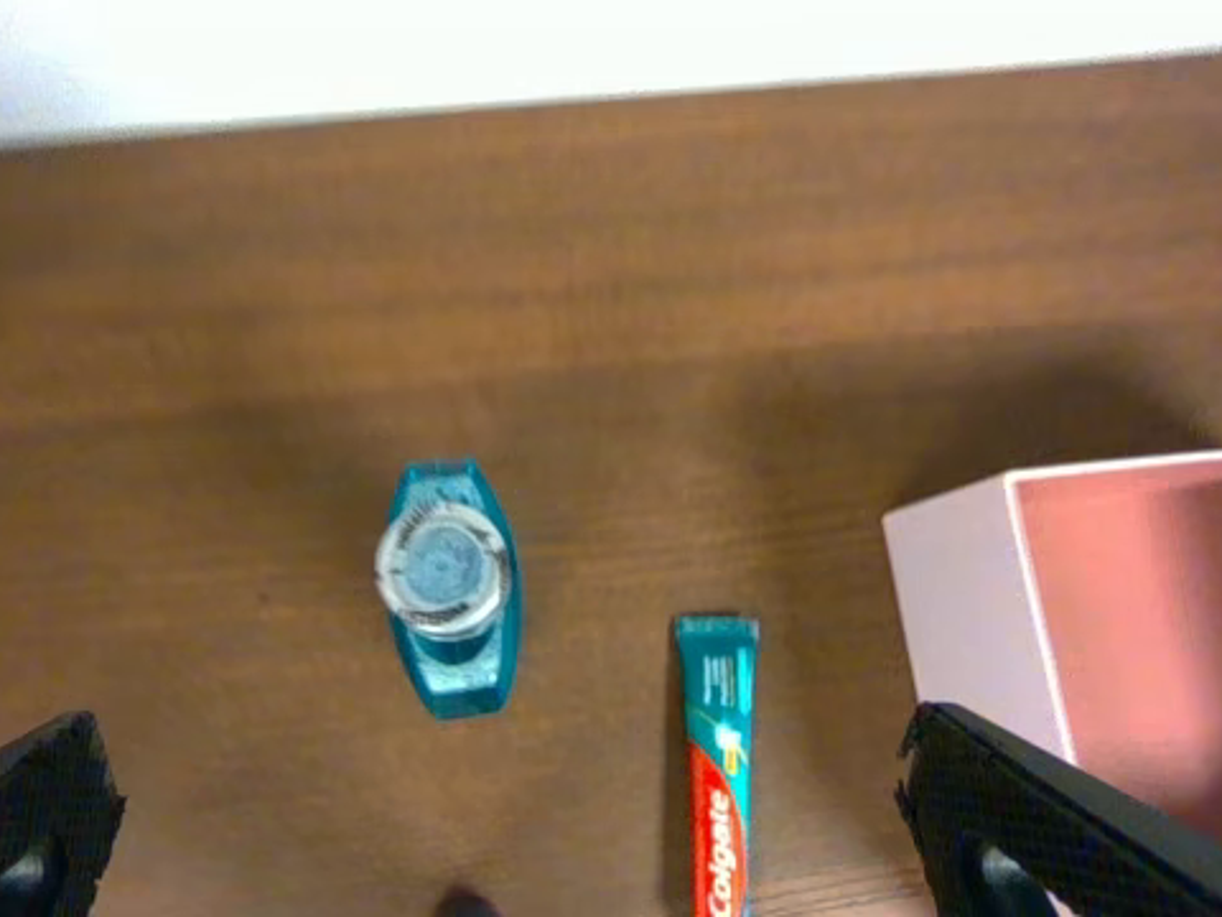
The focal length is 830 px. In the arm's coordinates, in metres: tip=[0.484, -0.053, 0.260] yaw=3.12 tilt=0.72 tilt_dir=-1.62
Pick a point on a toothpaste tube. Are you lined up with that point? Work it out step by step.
Toothpaste tube: pixel (716, 638)
Where the gripper would land if it went straight down: (498, 699)
Error right in the image ≈ 0.093 m
Error up in the image ≈ 0.027 m
Image right, in the arm's axes = (cos(yaw), sin(yaw)) = (cos(3.12), sin(3.12)) = (-1.000, 0.022)
Image up, in the arm's axes = (-sin(yaw), cos(yaw)) = (-0.022, -1.000)
Move = error right × image right + error up × image up = 0.093 × (-1.000, 0.022) + 0.027 × (-0.022, -1.000) = (-0.094, -0.025) m
New position = tip + move = (0.484, -0.053) + (-0.094, -0.025) = (0.390, -0.078) m
Distance to move = √((-0.094)² + (-0.025)²) = 0.097 m
Lined up (within 0.02 m)? 0.097 ≥ 0.02, so no
